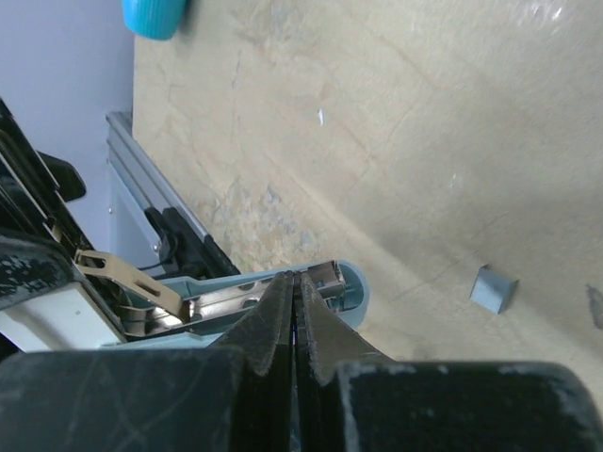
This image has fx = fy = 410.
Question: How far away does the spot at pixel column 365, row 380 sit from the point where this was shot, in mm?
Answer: 32 mm.

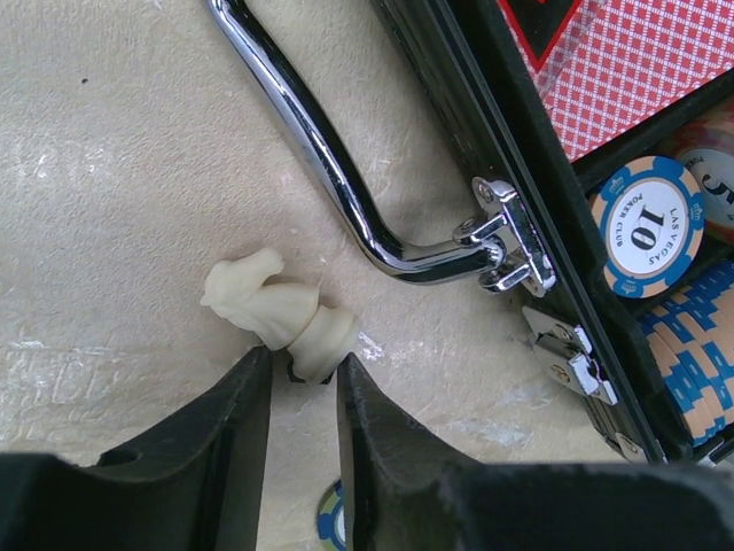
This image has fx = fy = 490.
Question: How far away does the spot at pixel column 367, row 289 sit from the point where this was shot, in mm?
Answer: 152 mm.

